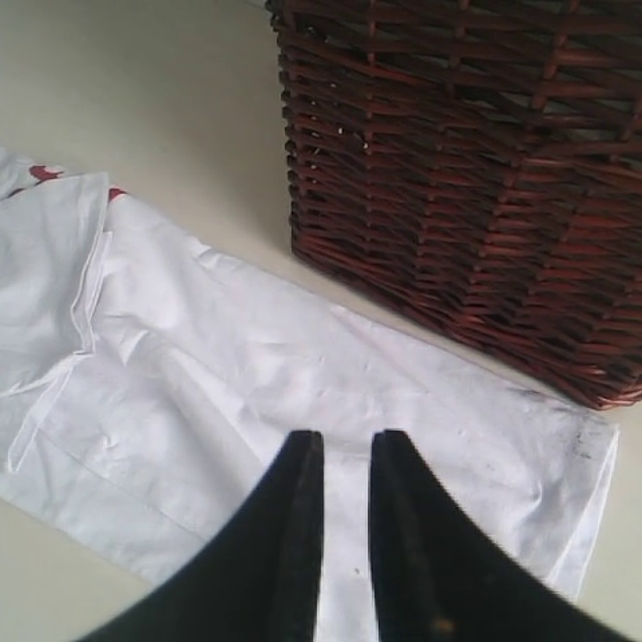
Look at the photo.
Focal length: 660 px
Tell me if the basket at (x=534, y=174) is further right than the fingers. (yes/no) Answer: yes
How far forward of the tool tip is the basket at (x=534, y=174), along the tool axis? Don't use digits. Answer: twenty-two centimetres
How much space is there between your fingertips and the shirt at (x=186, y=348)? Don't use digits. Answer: thirty-seven centimetres
